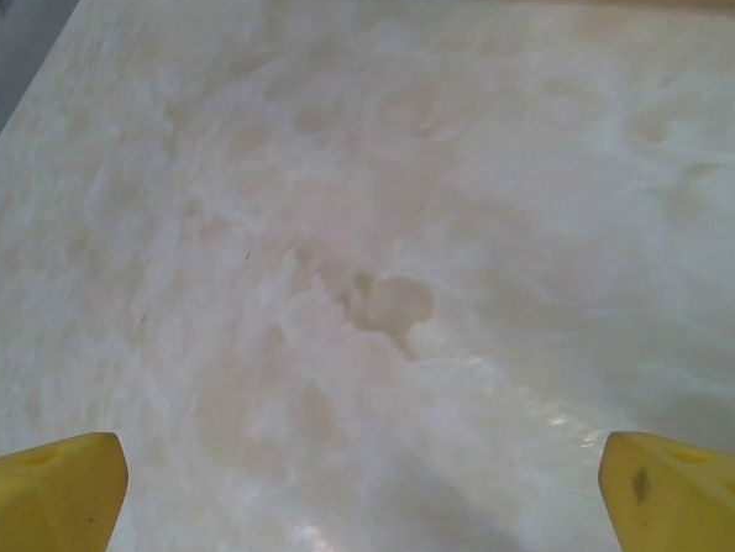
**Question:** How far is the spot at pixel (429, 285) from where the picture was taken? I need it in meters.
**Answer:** Its depth is about 0.186 m.

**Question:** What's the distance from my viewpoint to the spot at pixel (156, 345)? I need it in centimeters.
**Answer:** Looks like 25.9 cm.

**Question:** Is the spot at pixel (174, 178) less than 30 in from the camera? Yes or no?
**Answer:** yes

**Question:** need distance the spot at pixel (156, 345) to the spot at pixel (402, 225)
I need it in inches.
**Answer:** Around 6.0 in, point to point.

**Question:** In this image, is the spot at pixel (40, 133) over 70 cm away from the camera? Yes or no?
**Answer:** no

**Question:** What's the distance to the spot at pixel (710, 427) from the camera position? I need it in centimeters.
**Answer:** Looks like 13.0 cm.

